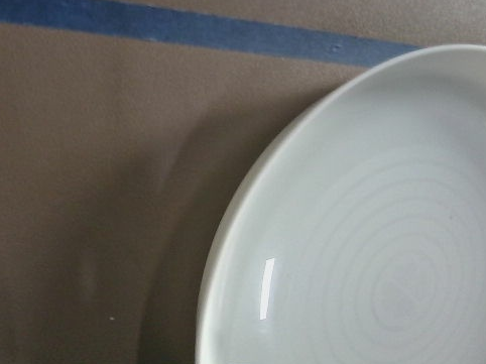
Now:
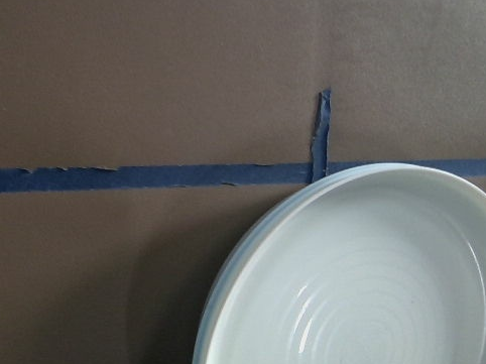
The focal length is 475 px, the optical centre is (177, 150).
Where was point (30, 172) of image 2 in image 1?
out of view
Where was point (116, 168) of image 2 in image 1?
out of view
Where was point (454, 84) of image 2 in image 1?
out of view
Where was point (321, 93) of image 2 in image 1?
out of view
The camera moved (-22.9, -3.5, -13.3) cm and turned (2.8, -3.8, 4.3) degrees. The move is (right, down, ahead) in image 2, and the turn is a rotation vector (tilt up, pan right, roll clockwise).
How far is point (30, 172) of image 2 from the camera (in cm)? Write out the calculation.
Match in image 1: out of view, so can't triangulate
Estimated depth ≈ 19.3 cm
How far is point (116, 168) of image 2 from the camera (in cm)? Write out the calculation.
Match in image 1: out of view, so can't triangulate
Estimated depth ≈ 20.2 cm
